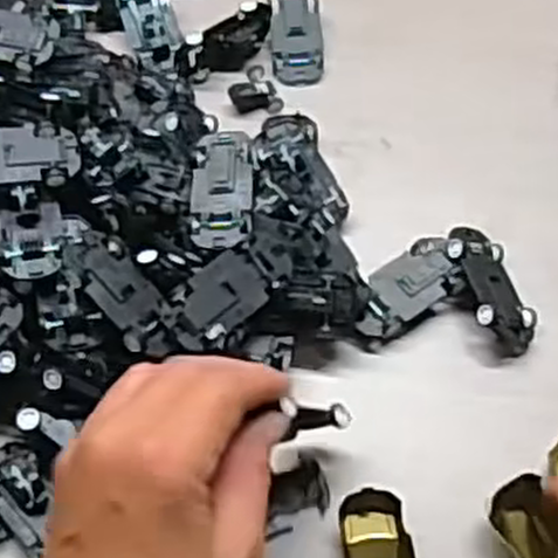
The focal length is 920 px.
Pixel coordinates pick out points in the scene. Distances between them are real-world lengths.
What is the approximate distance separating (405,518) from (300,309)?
0.103m

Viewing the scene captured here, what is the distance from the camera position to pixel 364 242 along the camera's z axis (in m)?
0.470

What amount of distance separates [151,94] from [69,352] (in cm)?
17.3

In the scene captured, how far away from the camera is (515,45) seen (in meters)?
0.560

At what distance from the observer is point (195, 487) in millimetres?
299

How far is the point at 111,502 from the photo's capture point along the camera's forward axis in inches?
11.44

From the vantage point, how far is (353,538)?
39.1 cm

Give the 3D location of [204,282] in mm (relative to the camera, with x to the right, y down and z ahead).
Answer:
(-34, 2, 419)

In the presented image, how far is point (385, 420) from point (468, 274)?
0.081m

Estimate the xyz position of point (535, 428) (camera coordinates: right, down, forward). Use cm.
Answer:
(11.3, 6.6, 41.4)

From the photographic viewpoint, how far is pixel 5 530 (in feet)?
1.302

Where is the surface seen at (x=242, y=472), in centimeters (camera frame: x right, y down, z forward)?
(-1.3, 6.9, 33.1)

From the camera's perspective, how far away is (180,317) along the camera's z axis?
41.4 centimetres

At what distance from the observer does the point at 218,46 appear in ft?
1.736

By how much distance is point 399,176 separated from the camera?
50.5cm
